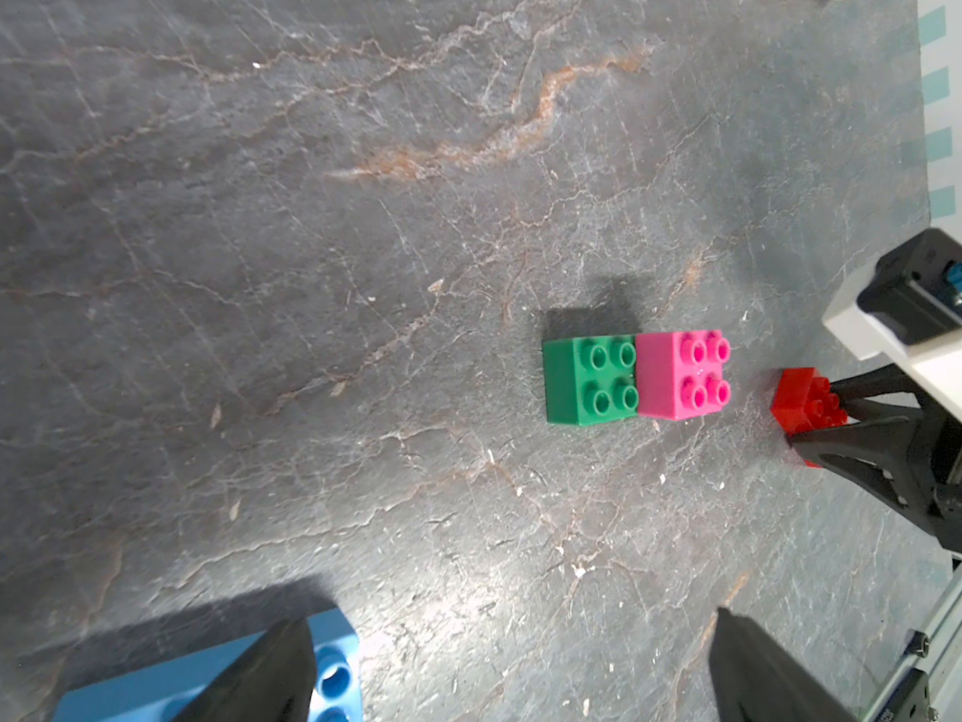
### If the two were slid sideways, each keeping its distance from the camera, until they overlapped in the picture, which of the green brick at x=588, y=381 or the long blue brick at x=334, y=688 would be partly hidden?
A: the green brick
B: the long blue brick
A

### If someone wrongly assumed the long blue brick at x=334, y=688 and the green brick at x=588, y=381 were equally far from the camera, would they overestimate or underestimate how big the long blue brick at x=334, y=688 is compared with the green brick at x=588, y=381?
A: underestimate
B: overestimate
B

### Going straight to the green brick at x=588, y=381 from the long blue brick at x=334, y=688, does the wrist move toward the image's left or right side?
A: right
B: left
A

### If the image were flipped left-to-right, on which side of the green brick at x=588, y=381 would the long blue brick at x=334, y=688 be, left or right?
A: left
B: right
B

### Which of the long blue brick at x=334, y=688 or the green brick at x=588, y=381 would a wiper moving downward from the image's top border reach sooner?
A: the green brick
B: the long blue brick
A

